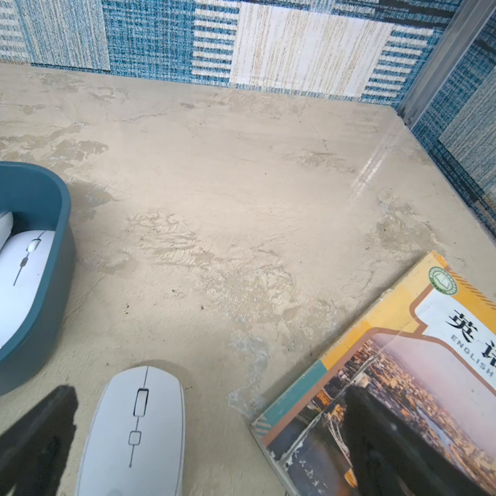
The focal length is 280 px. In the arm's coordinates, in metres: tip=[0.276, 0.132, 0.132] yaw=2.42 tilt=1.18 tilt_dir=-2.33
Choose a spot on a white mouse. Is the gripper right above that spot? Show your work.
White mouse: pixel (133, 455)
Going straight down, the gripper lands at: (193, 453)
Gap right in the image ≈ -0.036 m
Gap up in the image ≈ -0.005 m
Image right, in the arm's axes = (cos(yaw), sin(yaw)) = (cos(2.42), sin(2.42)) = (-0.751, 0.661)
Image up, in the arm's axes = (-sin(yaw), cos(yaw)) = (-0.661, -0.751)
Move = gap right · image right + gap up · image up = -0.036 · (-0.751, 0.661) + (-0.005) · (-0.661, -0.751) = (0.030, -0.020) m
Goal = tip + move = (0.276, 0.132) + (0.030, -0.020) = (0.306, 0.112) m
Length of the move = √(0.030² + (-0.020)²) = 0.036 m
Lined up (within 0.02 m)? 0.036 ≥ 0.02, so no
